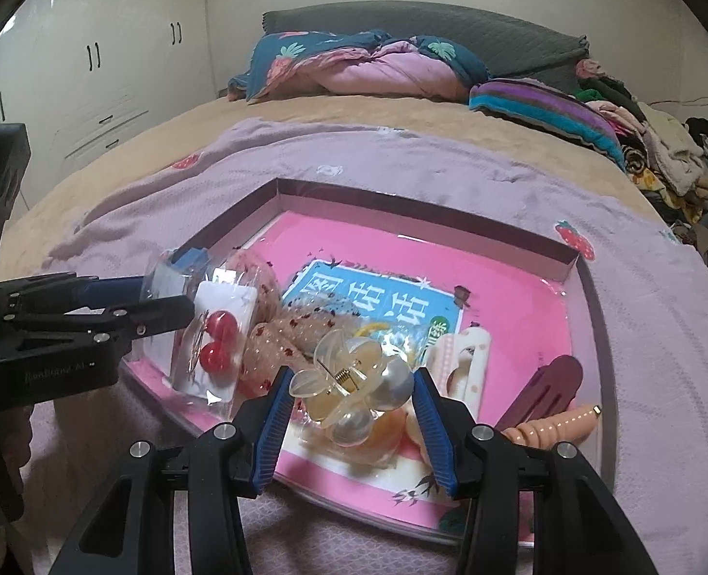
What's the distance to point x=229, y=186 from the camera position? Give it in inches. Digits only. 13.1
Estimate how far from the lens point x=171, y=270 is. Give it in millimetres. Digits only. 157
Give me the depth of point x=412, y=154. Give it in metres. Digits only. 0.414
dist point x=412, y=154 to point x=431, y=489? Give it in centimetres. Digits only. 42.5
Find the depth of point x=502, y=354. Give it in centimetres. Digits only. 17.5
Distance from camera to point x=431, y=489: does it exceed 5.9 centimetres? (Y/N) Y
